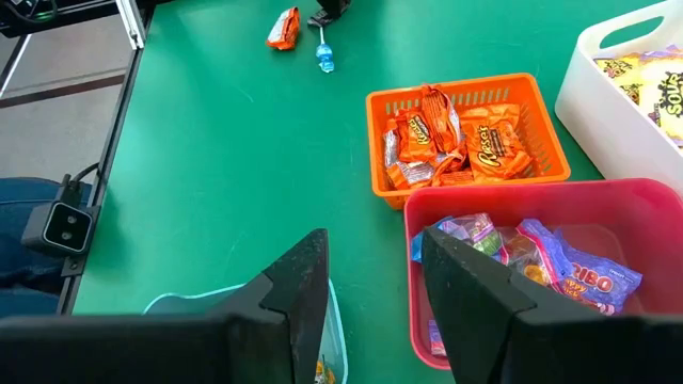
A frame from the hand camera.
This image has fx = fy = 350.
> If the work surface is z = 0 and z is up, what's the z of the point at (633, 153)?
It's 5.0 centimeters up.
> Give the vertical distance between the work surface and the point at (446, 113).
Its height is 5.3 centimeters.
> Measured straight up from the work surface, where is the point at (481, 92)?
Its height is 4.8 centimeters.
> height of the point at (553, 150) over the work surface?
Its height is 5.5 centimeters.
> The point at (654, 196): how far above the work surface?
Its height is 5.8 centimeters.
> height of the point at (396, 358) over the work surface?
It's 0.0 centimeters up.
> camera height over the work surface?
It's 30.9 centimeters up.
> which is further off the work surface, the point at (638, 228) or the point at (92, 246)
It's the point at (638, 228).
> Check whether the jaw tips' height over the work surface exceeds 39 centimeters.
no
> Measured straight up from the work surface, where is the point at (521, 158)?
It's 4.0 centimeters up.
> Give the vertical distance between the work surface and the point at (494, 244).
Its height is 4.5 centimeters.
